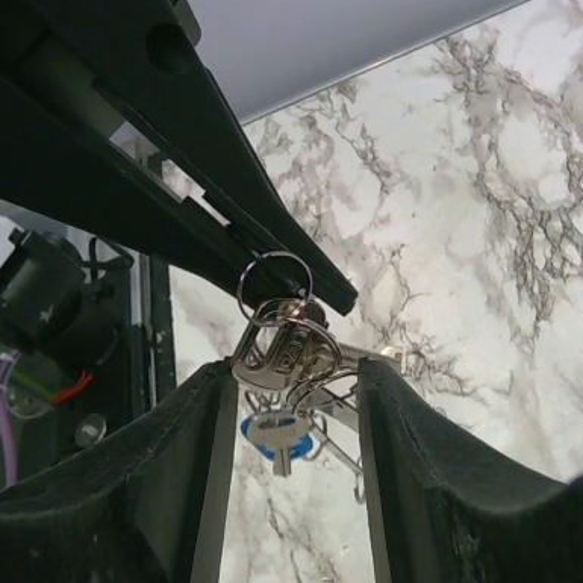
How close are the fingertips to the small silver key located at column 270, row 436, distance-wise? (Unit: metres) 0.020
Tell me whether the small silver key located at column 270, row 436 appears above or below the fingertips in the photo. below
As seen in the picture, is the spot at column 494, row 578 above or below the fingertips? below
